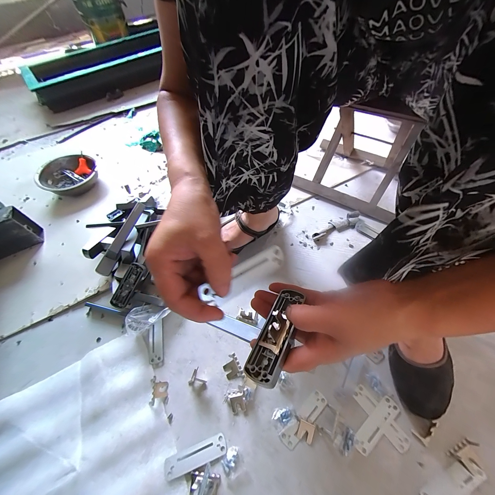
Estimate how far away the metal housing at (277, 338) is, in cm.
22.5
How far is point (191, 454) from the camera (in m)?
0.341
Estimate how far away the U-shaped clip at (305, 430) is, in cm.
35.0
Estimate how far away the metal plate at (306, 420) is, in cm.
36.1
